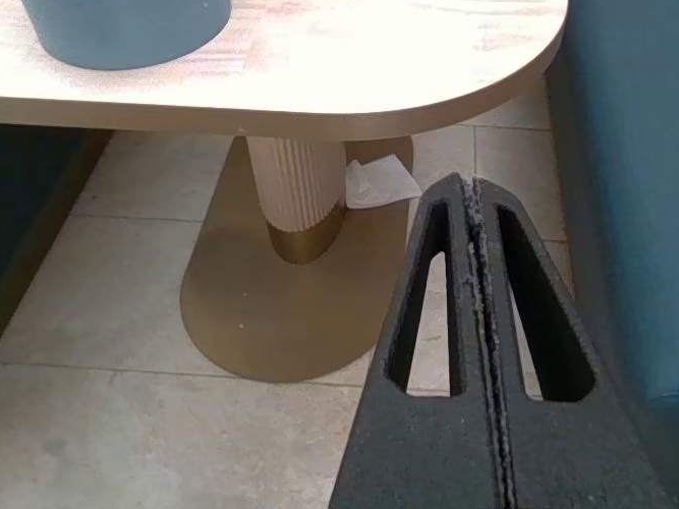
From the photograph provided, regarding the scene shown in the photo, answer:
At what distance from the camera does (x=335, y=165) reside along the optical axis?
1125 mm

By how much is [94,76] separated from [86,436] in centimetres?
80.2

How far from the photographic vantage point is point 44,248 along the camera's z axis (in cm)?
125.0

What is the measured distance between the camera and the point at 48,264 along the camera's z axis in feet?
4.100

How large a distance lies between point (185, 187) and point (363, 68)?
104.8cm

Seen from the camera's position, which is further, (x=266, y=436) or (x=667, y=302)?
(x=266, y=436)

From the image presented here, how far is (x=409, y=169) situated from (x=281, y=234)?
0.333 meters

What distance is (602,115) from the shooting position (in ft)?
2.649

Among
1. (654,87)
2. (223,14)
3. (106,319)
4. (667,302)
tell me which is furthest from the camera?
(106,319)

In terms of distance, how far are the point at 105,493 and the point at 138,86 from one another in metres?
0.793

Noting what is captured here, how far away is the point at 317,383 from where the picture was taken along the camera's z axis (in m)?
1.083

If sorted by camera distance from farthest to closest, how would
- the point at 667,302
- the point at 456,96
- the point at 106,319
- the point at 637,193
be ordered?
the point at 106,319, the point at 637,193, the point at 667,302, the point at 456,96

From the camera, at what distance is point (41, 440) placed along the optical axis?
1047mm

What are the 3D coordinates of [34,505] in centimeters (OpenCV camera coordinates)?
(-43.5, 36.0, 99.2)

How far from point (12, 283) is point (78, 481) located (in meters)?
0.363

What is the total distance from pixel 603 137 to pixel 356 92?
539mm

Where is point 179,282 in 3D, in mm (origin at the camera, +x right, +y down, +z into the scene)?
(-285, 50, 1217)

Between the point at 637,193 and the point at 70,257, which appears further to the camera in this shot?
the point at 70,257

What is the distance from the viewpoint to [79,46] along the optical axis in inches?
14.76

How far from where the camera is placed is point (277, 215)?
3.771 ft

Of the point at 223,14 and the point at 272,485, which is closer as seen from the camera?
the point at 223,14

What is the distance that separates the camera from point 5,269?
1132 mm

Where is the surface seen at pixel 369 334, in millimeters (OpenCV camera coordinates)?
(54, 137, 1128)
